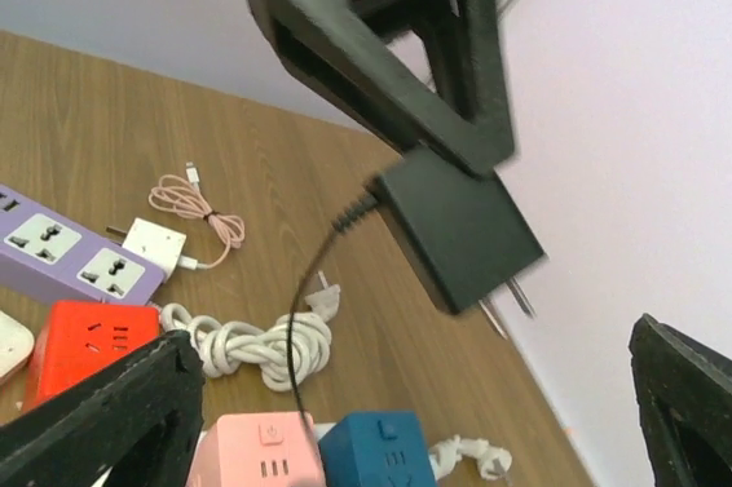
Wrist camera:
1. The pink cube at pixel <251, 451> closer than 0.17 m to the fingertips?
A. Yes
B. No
B. No
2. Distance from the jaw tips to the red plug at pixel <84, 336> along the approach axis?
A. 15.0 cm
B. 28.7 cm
A. 15.0 cm
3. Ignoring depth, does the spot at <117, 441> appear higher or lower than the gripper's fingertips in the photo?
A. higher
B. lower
B. lower
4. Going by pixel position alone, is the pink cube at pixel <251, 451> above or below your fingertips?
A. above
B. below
B. below
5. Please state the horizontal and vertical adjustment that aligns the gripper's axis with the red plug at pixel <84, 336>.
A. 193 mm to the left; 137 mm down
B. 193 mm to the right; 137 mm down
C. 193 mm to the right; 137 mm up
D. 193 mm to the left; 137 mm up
A. 193 mm to the left; 137 mm down
